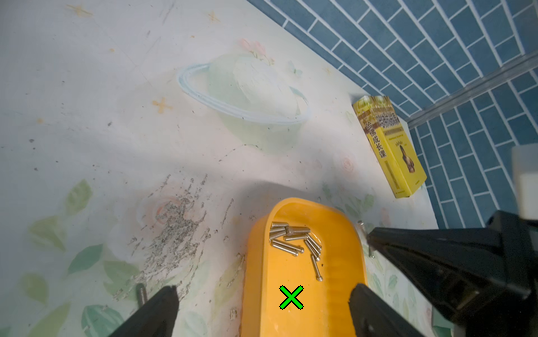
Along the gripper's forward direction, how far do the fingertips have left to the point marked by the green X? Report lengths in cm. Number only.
9.8
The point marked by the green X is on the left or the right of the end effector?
right
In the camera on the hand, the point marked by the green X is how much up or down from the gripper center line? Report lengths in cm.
15.9 down
